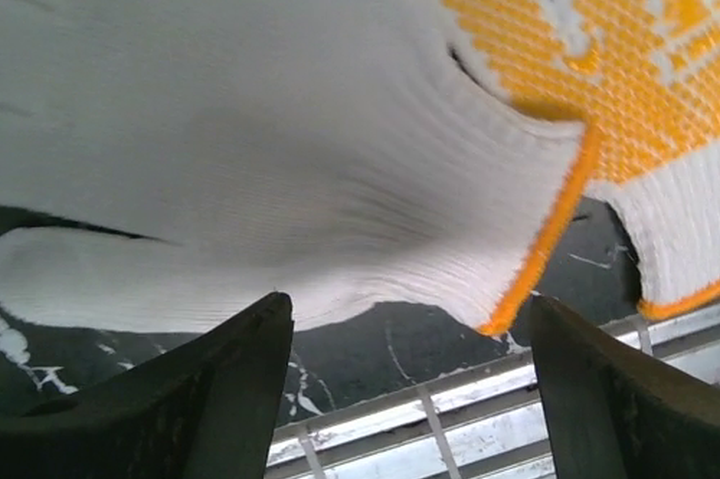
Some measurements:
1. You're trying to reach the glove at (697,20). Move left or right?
right
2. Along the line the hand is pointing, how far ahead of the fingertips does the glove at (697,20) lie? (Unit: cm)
7.8
